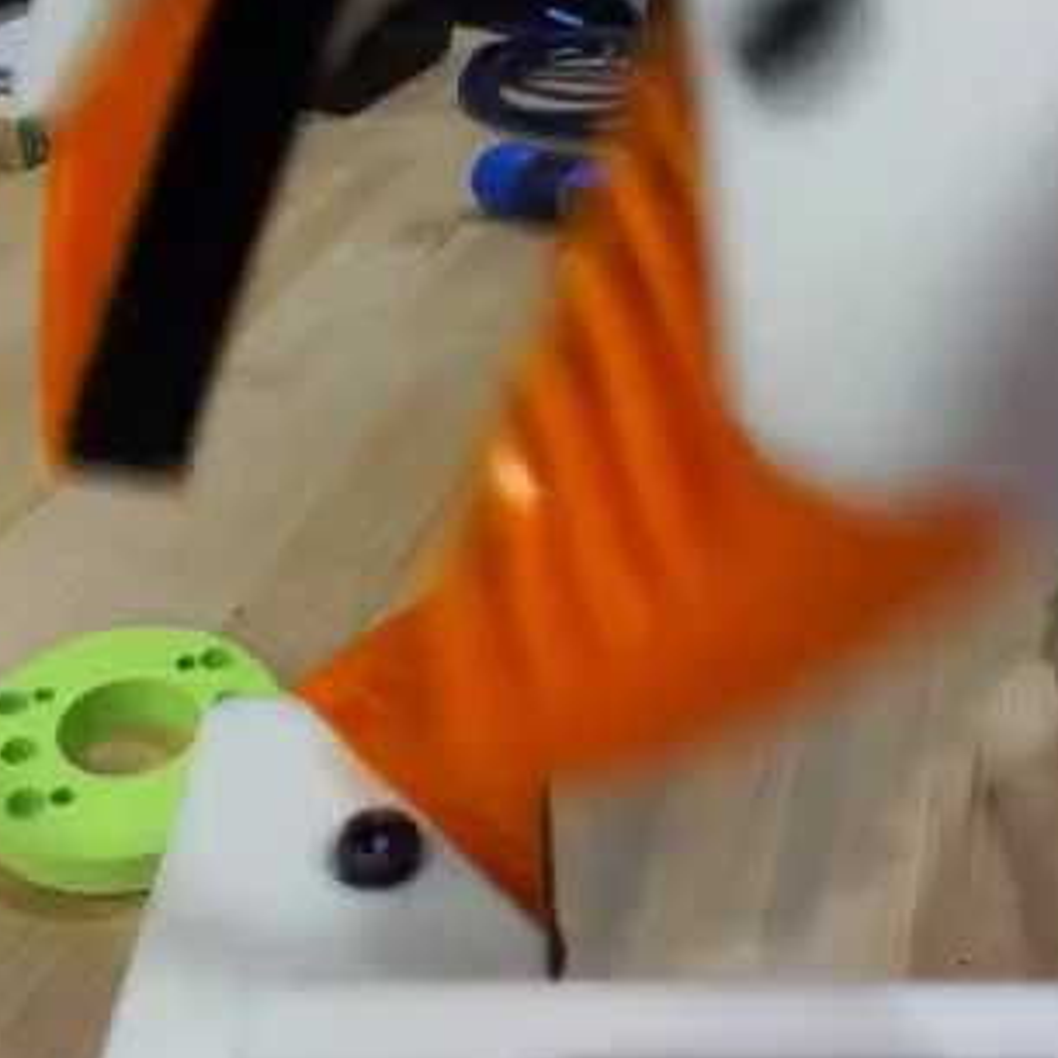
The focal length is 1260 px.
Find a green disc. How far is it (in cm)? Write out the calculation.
Position in the image: (81, 726)
Edges: (14, 869), (173, 629)
Size in the image = sqrt((173 - 14)**2 + (869 - 629)**2) = 288 px
Actual size ~ 8.4 cm
Depth = focal length * actual size / size in the image = 1260 * 8.4 / 288 = 36.8 cm
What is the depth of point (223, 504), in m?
0.468
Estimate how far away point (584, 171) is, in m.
0.667
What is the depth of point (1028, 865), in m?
0.363
